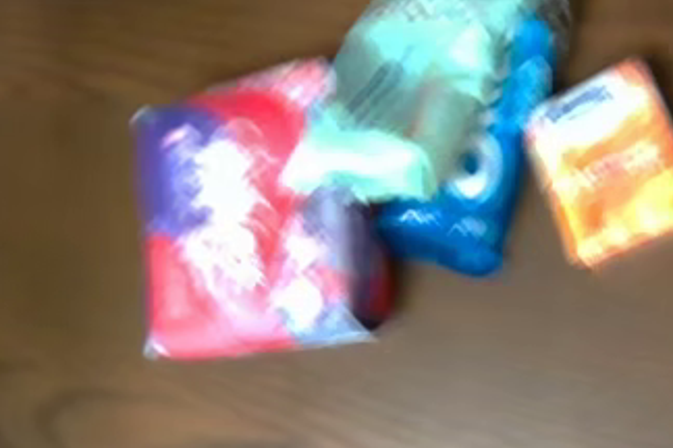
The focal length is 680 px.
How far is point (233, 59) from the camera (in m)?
0.395
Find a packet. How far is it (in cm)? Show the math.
Position in the image: (607, 152)
Edges: (581, 84), (641, 243)
Size in the image = √((641 − 581)² + (243 − 84)²) = 170 px
Physical size ≈ 7.2 cm
Distance from the camera = focal length × physical size / size in the image = 680 × 7.2 / 170 = 28.8 cm
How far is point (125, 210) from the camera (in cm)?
42.8
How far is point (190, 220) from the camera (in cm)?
33.2
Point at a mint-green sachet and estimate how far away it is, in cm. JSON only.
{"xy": [418, 65], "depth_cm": 29.5}
